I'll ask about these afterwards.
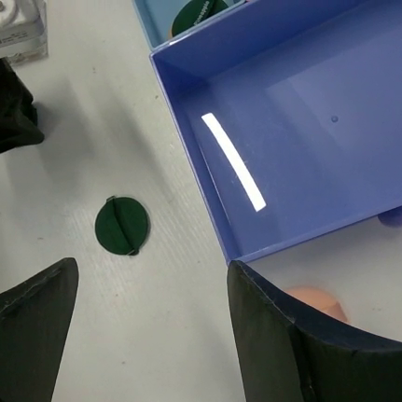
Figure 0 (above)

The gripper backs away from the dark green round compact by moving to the right.
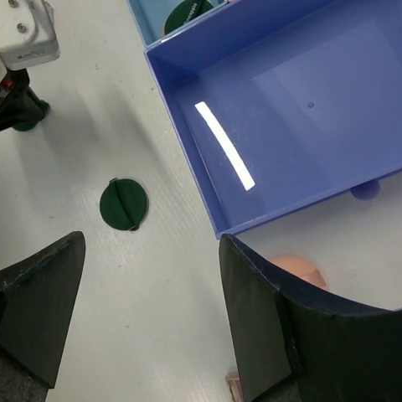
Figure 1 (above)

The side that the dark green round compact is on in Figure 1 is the left.
